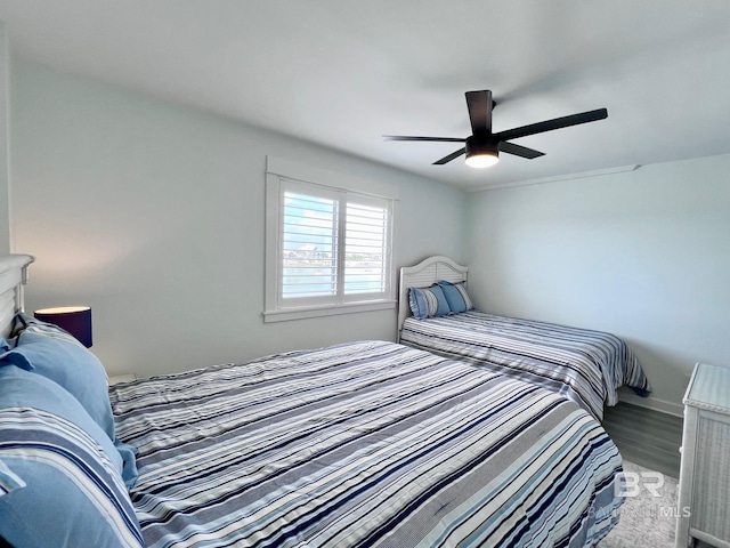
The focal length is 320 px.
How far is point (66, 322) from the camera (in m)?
1.615
